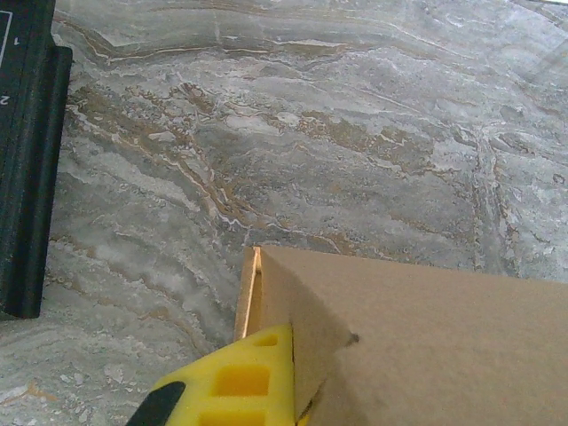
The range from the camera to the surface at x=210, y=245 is 211 mm.
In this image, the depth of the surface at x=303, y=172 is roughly 251 mm.
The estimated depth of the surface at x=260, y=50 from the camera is 289 mm.
